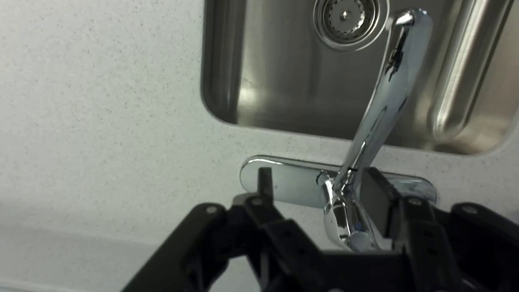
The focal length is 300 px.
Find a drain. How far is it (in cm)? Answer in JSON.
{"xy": [348, 19], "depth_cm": 47.6}
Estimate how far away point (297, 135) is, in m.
0.377
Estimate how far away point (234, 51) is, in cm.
48.1
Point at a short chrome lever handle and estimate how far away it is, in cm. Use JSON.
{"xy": [348, 227], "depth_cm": 29.4}
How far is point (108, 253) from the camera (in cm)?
42.6
